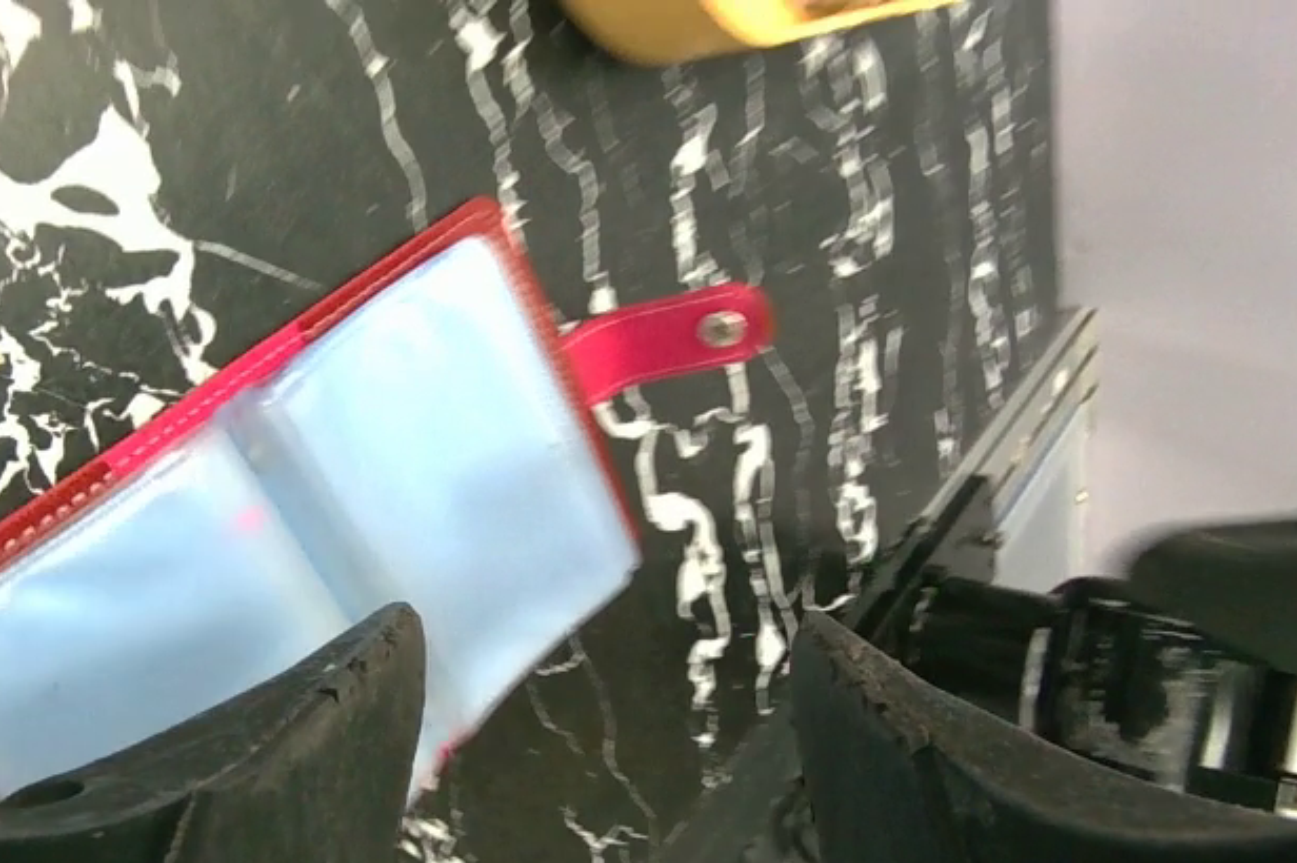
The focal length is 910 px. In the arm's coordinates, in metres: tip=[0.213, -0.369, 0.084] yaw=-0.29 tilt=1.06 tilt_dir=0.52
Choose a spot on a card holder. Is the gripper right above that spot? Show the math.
Card holder: at (375, 472)
Spot straight below the gripper: (376, 563)
Error right in the image ~ 0.001 m
Error up in the image ~ 0.019 m
Image right, in the arm's axes = (cos(yaw), sin(yaw)) = (cos(-0.29), sin(-0.29)) = (0.958, -0.286)
Image up, in the arm's axes = (-sin(yaw), cos(yaw)) = (0.286, 0.958)
Move = error right * image right + error up * image up = 0.001 * (0.958, -0.286) + 0.019 * (0.286, 0.958) = (0.006, 0.018) m
Goal = tip + move = (0.213, -0.369) + (0.006, 0.018) = (0.219, -0.351) m
Distance to move = sqrt(0.006**2 + 0.018**2) = 0.019 m
Lined up (within 0.02 m)? 0.019 < 0.02, so yes
